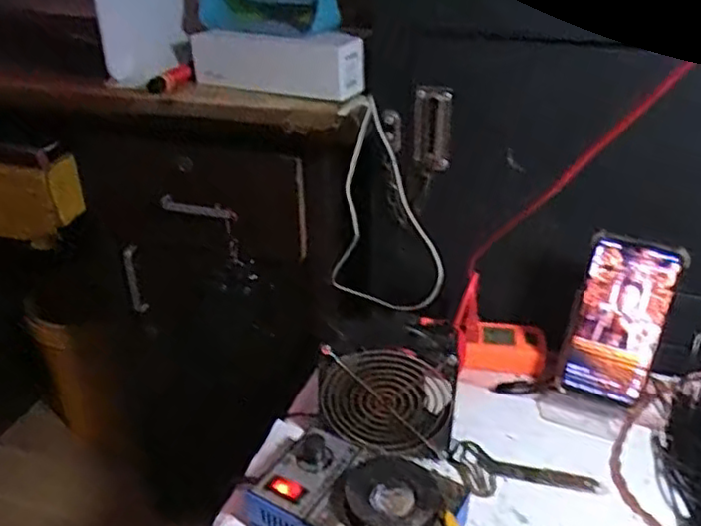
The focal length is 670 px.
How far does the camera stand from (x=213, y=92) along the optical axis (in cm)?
70.0

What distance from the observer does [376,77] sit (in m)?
0.67

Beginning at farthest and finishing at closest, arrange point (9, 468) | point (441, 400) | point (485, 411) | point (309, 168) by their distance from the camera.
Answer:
point (9, 468) > point (309, 168) > point (485, 411) > point (441, 400)

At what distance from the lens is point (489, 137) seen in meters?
0.67

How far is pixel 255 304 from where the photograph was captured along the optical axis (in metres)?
0.82

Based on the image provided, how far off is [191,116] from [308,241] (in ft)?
0.63

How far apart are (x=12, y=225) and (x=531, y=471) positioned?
0.69 meters

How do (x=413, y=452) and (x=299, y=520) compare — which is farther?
(x=413, y=452)

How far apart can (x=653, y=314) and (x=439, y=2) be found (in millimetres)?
342

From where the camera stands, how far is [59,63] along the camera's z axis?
92.2cm

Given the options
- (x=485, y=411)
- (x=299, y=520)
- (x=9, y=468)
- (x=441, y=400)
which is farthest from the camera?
(x=9, y=468)

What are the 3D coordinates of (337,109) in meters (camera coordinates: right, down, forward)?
(-0.013, -0.151, 0.652)

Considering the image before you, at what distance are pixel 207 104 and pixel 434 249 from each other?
0.28 meters

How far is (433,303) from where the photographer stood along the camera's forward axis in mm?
722

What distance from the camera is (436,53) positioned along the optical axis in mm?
637

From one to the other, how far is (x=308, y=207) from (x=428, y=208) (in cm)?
14.1

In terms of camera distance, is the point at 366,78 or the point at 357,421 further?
the point at 366,78

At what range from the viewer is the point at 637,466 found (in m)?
0.59

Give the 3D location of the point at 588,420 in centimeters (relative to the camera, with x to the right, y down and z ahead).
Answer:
(23.0, 15.2, 64.1)

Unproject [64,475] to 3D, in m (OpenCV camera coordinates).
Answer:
(-0.529, 0.393, 1.230)

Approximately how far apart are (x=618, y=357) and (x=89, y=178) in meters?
0.68

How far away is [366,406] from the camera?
580 mm
